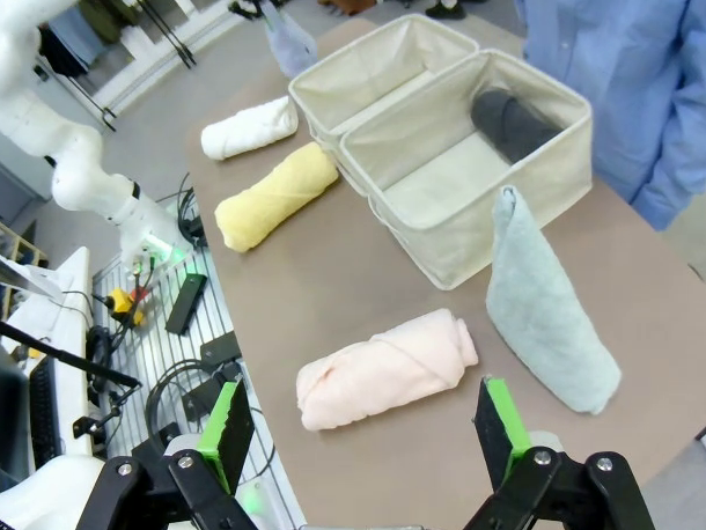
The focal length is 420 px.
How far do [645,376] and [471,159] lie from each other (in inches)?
16.21

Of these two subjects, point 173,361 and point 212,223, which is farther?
point 173,361

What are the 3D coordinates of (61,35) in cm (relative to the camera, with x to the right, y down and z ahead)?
(-259.2, -207.0, 268.2)

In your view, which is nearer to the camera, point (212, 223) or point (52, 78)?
point (212, 223)

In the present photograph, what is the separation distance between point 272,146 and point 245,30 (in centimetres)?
356.6

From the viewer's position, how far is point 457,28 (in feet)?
7.588

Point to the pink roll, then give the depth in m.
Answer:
(383, 368), 0.448 m

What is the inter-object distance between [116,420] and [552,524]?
3.010 feet

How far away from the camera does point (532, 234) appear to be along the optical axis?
1.135 feet

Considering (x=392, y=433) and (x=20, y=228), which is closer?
(x=392, y=433)

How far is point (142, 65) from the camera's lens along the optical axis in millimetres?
3641

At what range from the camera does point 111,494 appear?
7.6 centimetres

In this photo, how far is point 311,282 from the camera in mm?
640

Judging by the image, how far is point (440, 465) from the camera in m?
0.442

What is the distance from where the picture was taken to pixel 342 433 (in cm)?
50.6

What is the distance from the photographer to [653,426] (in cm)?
36.3

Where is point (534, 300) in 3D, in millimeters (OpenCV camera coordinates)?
(175, 33, 379)

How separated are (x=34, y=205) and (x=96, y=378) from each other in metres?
4.318
